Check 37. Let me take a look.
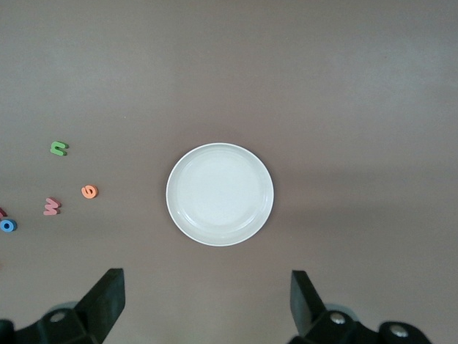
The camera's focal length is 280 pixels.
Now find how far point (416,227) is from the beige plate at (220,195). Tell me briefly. Just about 0.401m.
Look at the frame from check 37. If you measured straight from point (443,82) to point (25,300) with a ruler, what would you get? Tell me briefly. Somewhere around 0.927m.
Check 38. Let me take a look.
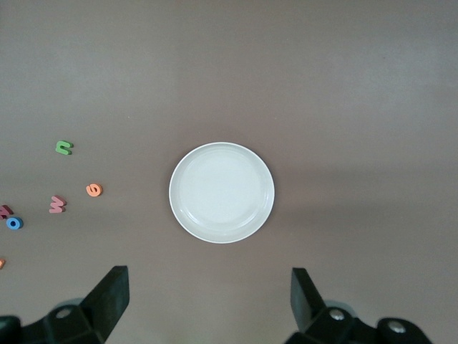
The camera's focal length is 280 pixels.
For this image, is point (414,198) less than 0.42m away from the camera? no
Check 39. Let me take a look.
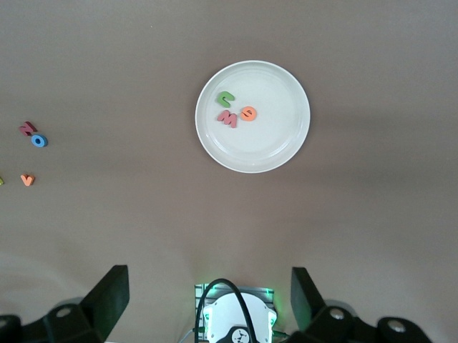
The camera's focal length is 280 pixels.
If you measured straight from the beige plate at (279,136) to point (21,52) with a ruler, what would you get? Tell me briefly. About 0.473m, straight-line.
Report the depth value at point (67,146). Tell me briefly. I'd estimate 0.546m.
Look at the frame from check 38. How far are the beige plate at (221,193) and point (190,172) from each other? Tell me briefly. Somewhere around 0.073m.
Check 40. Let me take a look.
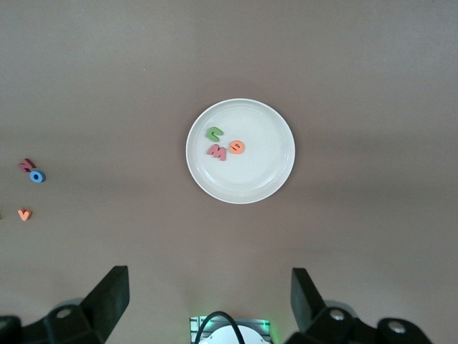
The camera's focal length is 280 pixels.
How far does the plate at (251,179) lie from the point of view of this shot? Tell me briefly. 0.541m or so.
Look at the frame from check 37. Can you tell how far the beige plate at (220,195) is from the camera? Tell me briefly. 0.544m or so.
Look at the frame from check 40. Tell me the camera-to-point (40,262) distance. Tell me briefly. Approximately 0.639m.
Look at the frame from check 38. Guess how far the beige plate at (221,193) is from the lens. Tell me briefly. I'd estimate 0.542m.
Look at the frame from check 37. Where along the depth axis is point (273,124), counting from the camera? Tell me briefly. Its depth is about 0.523m.
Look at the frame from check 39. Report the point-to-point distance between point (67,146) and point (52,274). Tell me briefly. Just about 0.366m.
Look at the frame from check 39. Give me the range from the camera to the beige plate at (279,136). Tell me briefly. About 0.508m.
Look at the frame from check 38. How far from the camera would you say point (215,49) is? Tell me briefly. Roughly 0.490m from the viewpoint.
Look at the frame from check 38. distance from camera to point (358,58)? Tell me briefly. Close to 0.498m.
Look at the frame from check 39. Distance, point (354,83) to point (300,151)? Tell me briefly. Roughly 0.147m in a straight line.
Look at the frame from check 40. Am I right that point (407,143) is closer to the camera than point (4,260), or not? yes
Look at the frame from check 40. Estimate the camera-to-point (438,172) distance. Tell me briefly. 0.519m.
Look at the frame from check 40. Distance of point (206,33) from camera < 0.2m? no
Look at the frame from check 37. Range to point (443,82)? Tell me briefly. About 0.514m.
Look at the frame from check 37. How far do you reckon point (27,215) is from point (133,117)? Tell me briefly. About 0.288m.
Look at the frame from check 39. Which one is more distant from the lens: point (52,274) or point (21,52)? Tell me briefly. Point (52,274), I'd say.
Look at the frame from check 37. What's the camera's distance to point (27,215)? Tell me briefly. Close to 0.548m.
